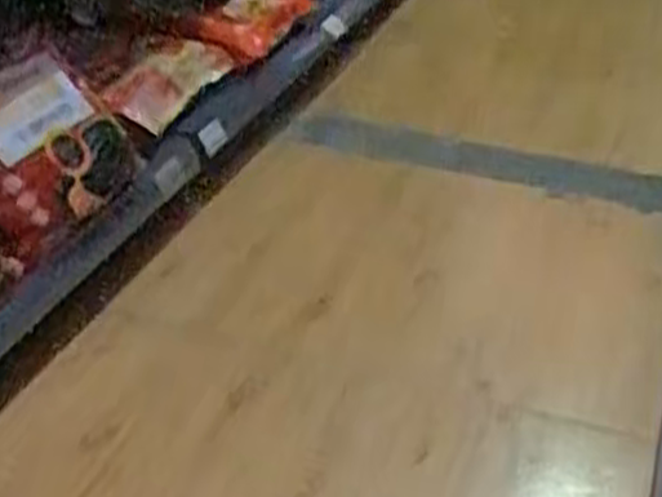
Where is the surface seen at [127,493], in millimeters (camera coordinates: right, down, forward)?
(-231, 278, 1141)

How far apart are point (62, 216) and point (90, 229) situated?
3.6cm

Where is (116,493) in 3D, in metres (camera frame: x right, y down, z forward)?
(-0.242, 0.278, 1.140)

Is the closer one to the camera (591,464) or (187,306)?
(591,464)

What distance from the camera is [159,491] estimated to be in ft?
3.779

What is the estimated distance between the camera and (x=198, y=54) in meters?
1.676

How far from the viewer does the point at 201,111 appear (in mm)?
1463

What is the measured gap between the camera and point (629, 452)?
3.816 ft

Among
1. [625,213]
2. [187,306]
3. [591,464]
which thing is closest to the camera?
[591,464]

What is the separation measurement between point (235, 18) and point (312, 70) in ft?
0.761

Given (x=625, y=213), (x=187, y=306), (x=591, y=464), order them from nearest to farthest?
(x=591, y=464)
(x=187, y=306)
(x=625, y=213)

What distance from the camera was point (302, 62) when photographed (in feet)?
5.027

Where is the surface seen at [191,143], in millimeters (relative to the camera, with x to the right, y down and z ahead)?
(-200, -150, 1462)

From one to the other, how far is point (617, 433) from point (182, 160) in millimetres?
721

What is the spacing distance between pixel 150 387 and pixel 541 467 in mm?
507

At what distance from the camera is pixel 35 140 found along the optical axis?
3.930 ft

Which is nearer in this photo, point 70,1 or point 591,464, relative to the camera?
point 591,464

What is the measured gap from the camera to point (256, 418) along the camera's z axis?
1.267m

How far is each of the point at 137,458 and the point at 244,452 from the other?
12.7 cm

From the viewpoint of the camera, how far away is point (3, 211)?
117.2 cm

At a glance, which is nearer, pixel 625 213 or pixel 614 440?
pixel 614 440

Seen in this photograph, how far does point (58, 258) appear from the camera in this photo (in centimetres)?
117.4

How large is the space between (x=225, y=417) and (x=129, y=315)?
21.7cm
